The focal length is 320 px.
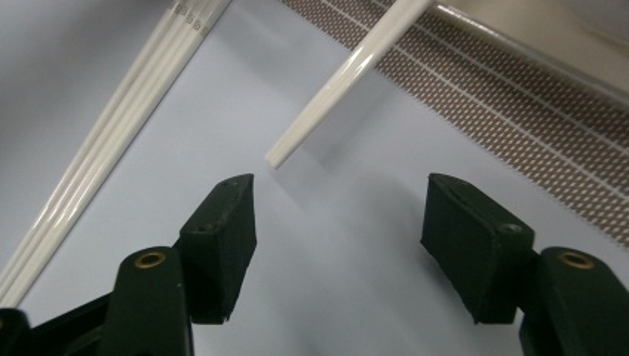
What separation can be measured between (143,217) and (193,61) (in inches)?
3.50

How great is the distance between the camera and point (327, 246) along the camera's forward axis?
0.438 feet

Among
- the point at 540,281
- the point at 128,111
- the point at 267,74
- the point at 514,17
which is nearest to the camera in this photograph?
the point at 540,281

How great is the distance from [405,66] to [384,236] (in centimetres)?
7.2

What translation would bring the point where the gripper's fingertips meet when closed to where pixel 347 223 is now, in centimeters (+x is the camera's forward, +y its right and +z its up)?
(2.0, 0.5, -1.2)

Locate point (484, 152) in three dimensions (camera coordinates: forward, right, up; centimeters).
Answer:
(12.0, 6.4, 1.0)

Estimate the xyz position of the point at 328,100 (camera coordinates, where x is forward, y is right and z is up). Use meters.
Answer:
(0.119, 0.005, 0.029)

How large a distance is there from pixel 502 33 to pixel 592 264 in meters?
0.08

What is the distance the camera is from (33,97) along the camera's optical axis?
22.3 centimetres

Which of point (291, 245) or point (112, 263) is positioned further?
point (112, 263)

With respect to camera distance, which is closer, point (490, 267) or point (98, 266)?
point (490, 267)

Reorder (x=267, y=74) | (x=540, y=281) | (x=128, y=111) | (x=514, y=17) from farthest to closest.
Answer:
1. (x=128, y=111)
2. (x=267, y=74)
3. (x=514, y=17)
4. (x=540, y=281)

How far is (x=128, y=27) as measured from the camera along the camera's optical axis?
20.4 centimetres

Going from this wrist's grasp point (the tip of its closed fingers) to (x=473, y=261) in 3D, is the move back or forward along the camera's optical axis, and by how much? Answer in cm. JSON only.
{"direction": "back", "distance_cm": 3.8}

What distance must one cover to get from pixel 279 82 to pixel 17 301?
0.20m

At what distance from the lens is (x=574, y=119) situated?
113 millimetres

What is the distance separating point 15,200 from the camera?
20.6cm

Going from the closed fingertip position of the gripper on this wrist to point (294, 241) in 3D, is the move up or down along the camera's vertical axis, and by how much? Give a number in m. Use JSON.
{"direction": "down", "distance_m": 0.021}

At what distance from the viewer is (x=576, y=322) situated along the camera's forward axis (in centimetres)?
4.9

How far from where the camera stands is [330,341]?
12.6 cm

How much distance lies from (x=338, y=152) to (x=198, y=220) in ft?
0.26

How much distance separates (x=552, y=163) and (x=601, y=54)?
4.1cm

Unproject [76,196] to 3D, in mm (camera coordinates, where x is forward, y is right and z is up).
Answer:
(186, -138, -11)

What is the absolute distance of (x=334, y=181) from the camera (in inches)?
5.42

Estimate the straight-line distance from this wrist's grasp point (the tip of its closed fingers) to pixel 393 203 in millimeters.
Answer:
28

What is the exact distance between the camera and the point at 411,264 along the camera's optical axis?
0.398ft

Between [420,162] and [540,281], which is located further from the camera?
[420,162]
